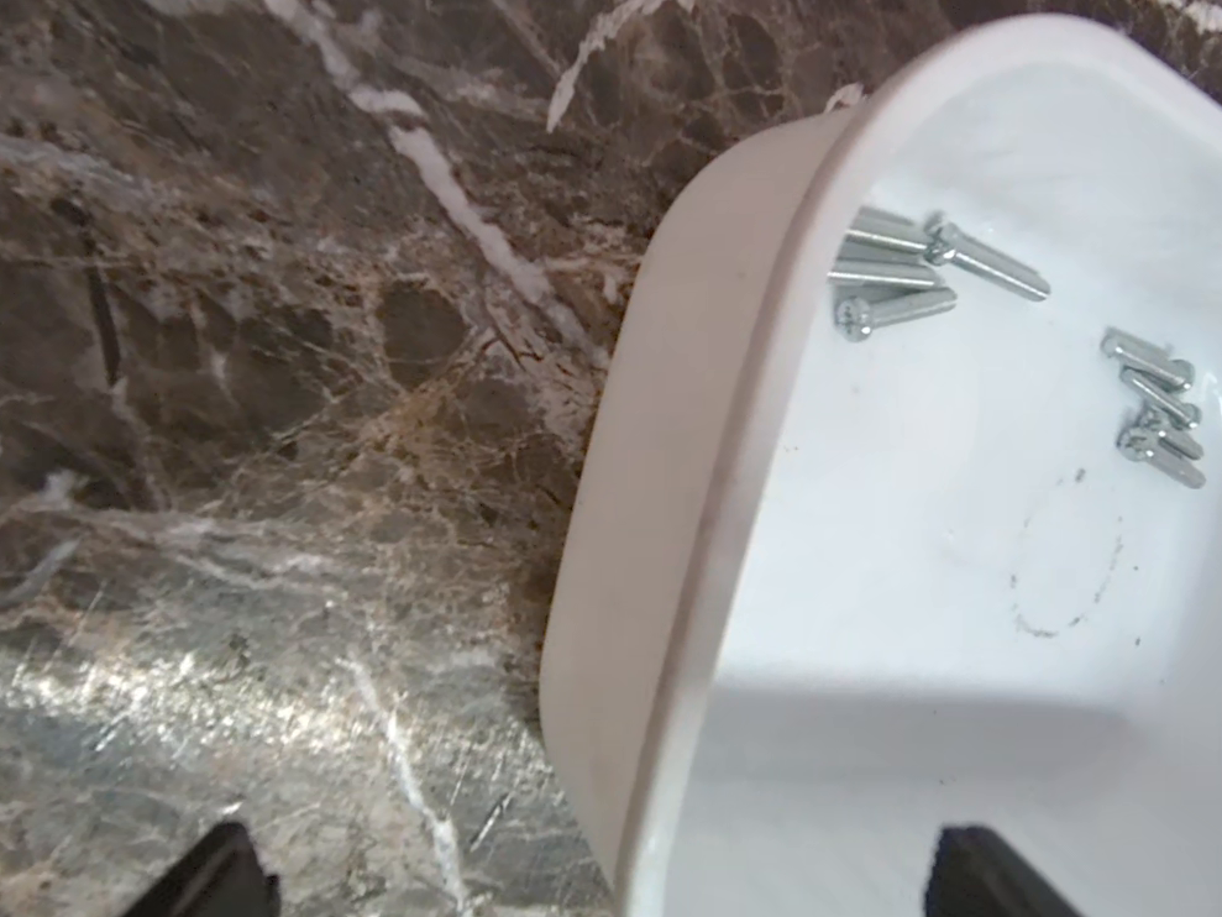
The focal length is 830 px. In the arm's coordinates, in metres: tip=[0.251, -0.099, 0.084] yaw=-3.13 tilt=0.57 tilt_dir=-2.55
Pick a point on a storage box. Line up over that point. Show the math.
Storage box: at (602, 559)
Where the gripper would land: (425, 621)
Offset right in the image ≈ 0.023 m
Offset up in the image ≈ 0.017 m
Image right, in the arm's axes = (cos(yaw), sin(yaw)) = (cos(-3.13), sin(-3.13)) = (-1.000, -0.012)
Image up, in the arm's axes = (-sin(yaw), cos(yaw)) = (0.012, -1.000)
Move = offset right * image right + offset up * image up = 0.023 * (-1.000, -0.012) + 0.017 * (0.012, -1.000) = (-0.023, -0.017) m
Target = tip + move = (0.251, -0.099) + (-0.023, -0.017) = (0.228, -0.116) m
Length of the move = sqrt((-0.023)^2 + (-0.017)^2) = 0.029 m
Lined up before moving (within 0.02 m)? 0.029 >= 0.02, so no
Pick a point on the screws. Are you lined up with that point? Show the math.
Screws: at (919, 274)
Where the gripper would land: (425, 621)
Offset right in the image ≈ 0.115 m
Offset up in the image ≈ 0.060 m
Image right, in the arm's axes = (cos(yaw), sin(yaw)) = (cos(-3.13), sin(-3.13)) = (-1.000, -0.012)
Image up, in the arm's axes = (-sin(yaw), cos(yaw)) = (0.012, -1.000)
Move = offset right * image right + offset up * image up = 0.115 * (-1.000, -0.012) + 0.060 * (0.012, -1.000) = (-0.114, -0.061) m
Target = tip + move = (0.251, -0.099) + (-0.114, -0.061) = (0.137, -0.160) m
Length of the move = sqrt((-0.114)^2 + (-0.061)^2) = 0.129 m
Lined up (within 0.02 m)? 0.129 >= 0.02, so no
